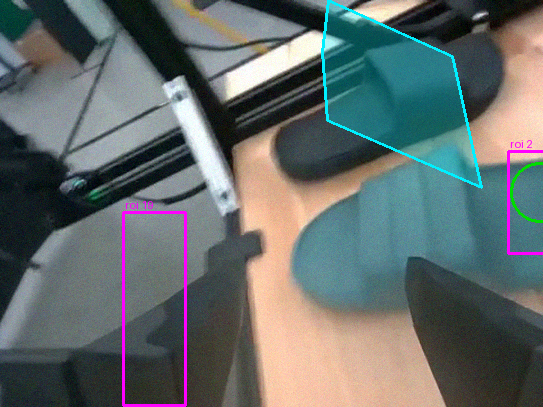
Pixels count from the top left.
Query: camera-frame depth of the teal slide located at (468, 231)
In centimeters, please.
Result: 20.4 centimetres
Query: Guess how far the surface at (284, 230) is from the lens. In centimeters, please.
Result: 35.3 centimetres
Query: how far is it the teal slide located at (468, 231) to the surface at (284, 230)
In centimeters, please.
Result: 18.1 centimetres
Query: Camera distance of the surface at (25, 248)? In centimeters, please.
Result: 215.0 centimetres
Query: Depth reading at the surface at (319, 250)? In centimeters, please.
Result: 27.7 centimetres
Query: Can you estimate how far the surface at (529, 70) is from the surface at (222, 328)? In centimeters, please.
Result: 38.8 centimetres
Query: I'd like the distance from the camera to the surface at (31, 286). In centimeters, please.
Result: 205.0 centimetres
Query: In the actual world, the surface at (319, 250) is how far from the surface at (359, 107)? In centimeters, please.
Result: 16.2 centimetres
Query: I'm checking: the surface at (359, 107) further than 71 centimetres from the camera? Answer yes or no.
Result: No
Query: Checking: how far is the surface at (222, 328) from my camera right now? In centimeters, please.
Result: 8.1 centimetres
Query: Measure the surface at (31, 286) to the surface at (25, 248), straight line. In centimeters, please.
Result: 23.9 centimetres
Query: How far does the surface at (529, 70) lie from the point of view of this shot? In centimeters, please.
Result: 32.8 centimetres
